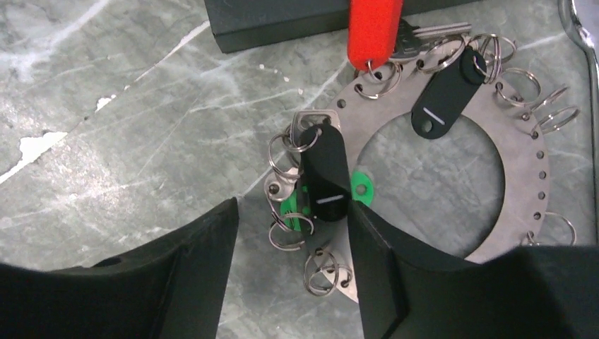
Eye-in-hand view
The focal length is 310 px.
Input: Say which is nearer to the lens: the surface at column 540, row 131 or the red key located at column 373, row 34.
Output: the red key located at column 373, row 34
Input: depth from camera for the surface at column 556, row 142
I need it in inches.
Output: about 6.7 inches
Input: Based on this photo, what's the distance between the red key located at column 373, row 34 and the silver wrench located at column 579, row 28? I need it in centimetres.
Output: about 12.1 centimetres
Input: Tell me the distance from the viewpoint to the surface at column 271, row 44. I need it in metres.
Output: about 0.147 metres
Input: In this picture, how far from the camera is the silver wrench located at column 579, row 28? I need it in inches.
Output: about 6.3 inches
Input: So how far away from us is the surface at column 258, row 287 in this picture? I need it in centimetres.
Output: about 16.0 centimetres
